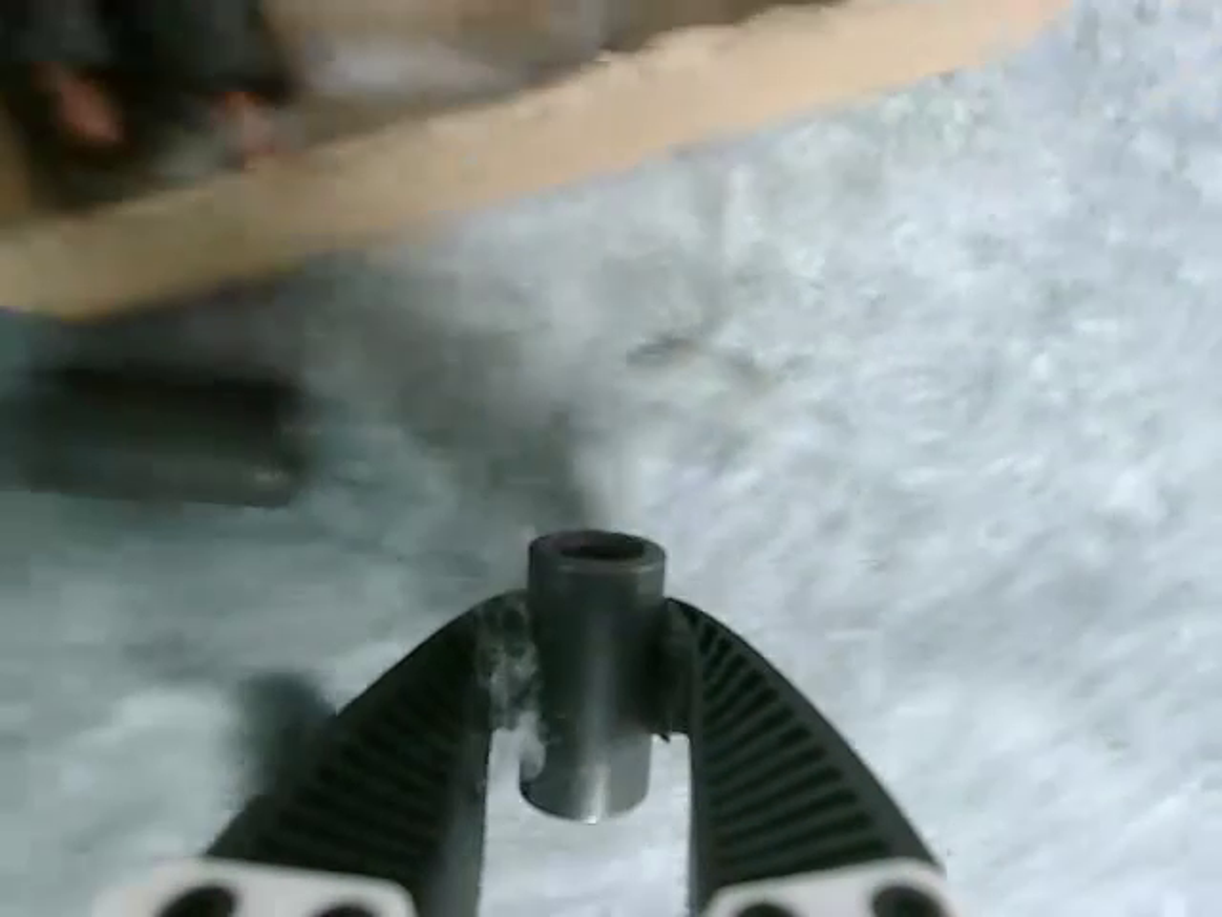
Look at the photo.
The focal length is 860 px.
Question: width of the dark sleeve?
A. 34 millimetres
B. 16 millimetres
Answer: B

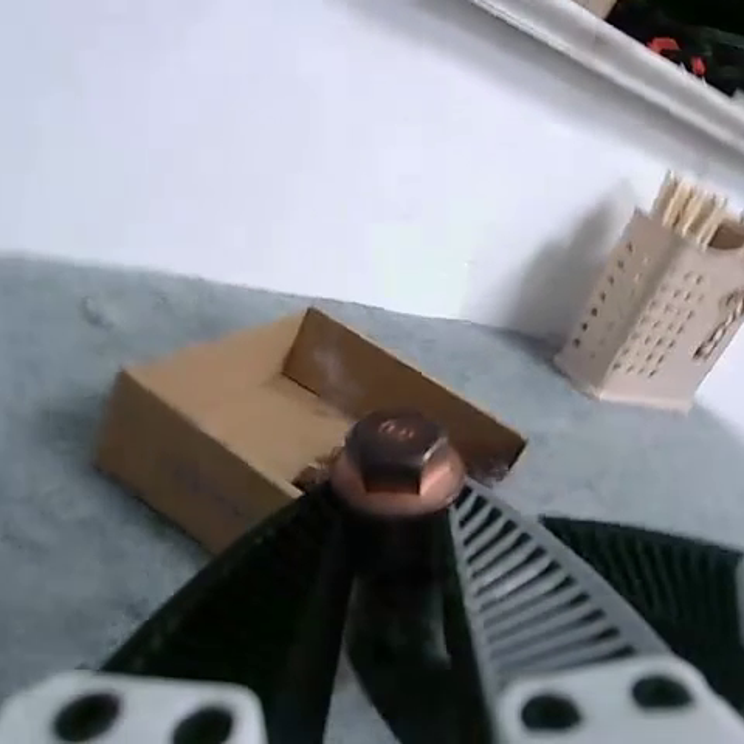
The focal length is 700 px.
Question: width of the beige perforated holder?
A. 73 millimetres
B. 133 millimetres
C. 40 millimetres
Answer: B

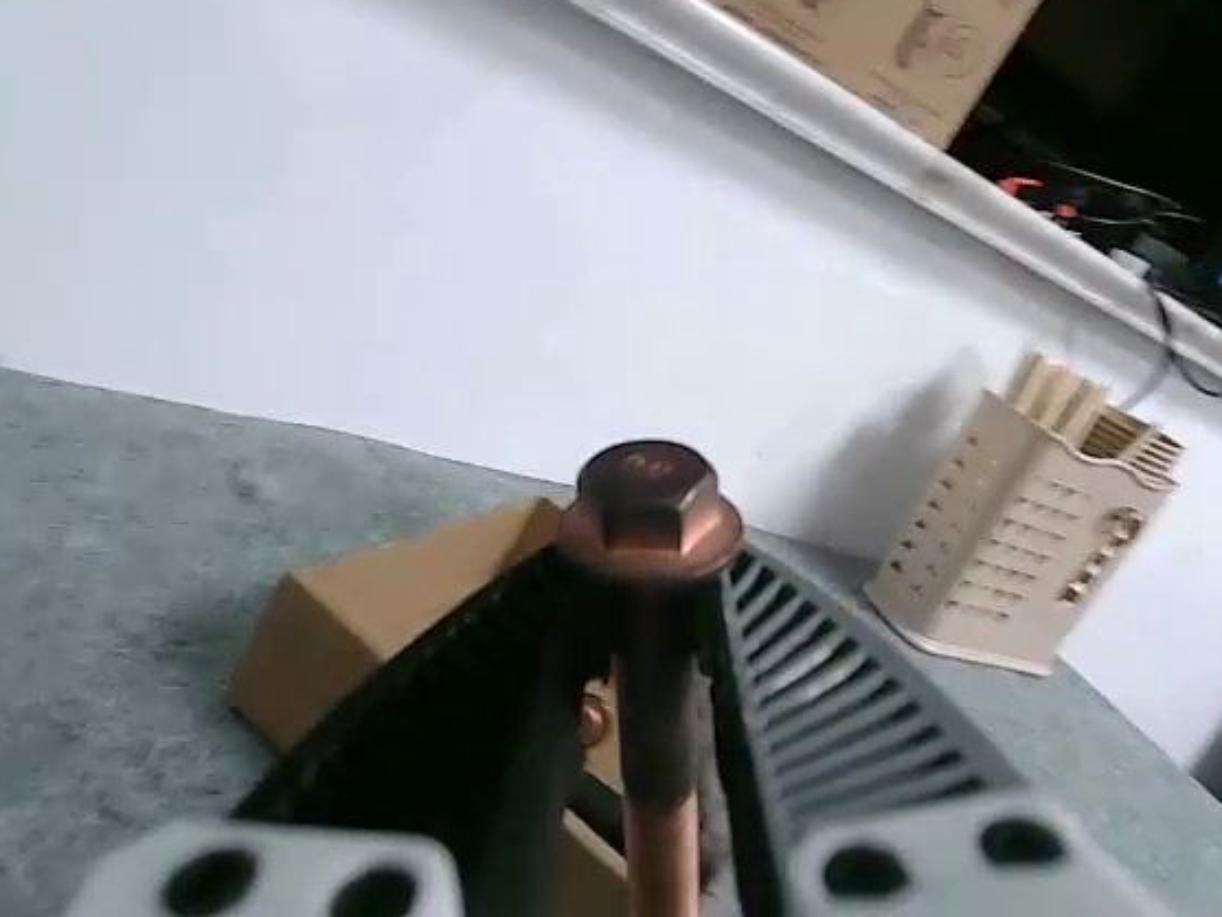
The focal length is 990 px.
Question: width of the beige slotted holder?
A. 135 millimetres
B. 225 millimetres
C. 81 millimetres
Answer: A

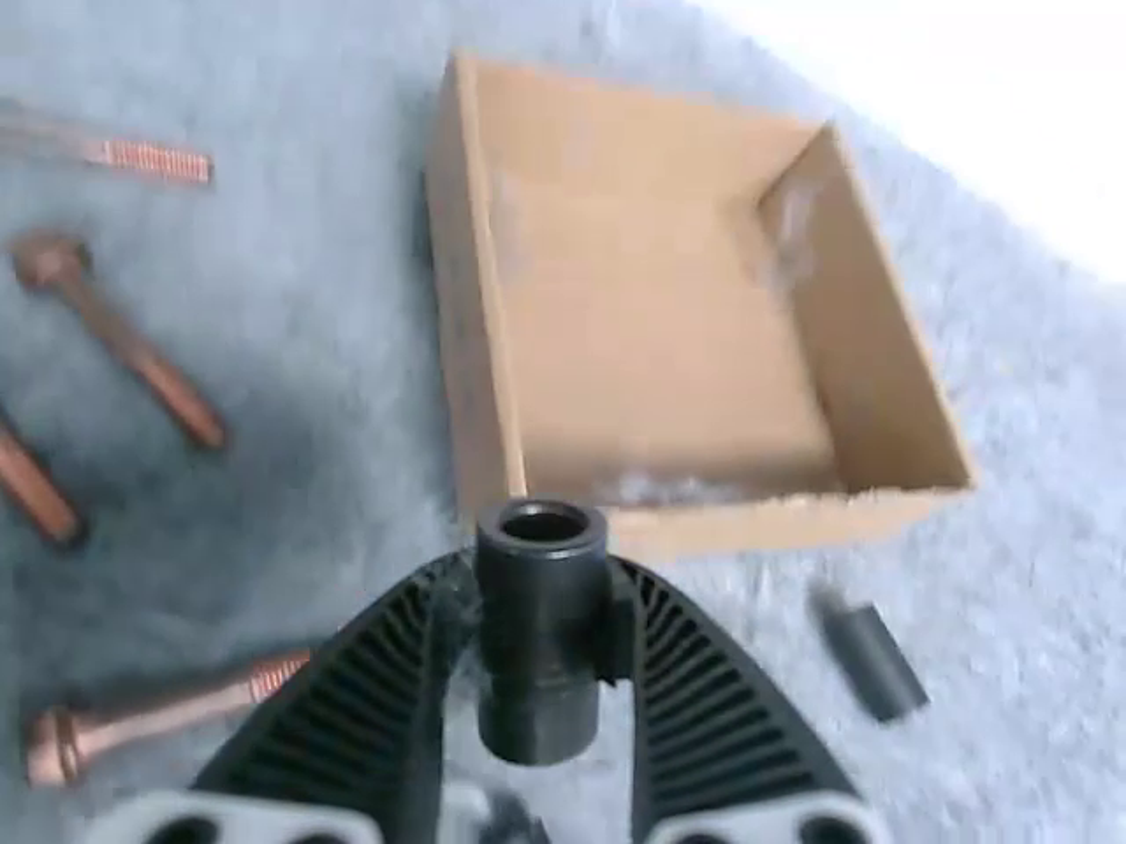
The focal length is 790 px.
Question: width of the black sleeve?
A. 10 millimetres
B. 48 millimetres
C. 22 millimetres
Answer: C

